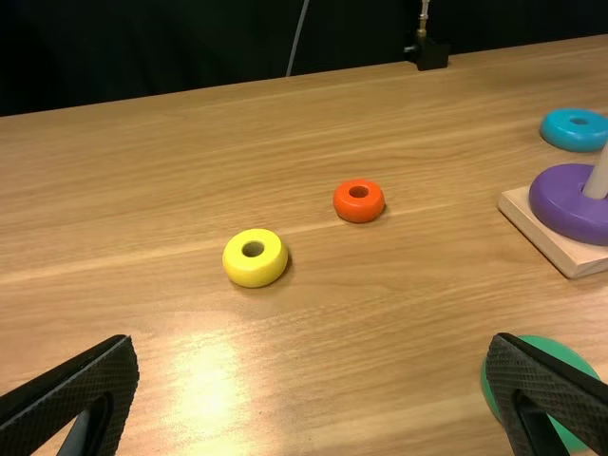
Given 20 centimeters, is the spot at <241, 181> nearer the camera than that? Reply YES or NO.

NO.

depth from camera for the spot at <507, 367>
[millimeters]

73 millimeters.

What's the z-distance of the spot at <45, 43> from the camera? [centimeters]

65.1 centimeters.

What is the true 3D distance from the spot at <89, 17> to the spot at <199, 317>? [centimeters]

63.9 centimeters.

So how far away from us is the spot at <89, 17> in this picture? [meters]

0.632 meters.

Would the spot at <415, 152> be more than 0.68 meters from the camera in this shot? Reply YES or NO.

NO.

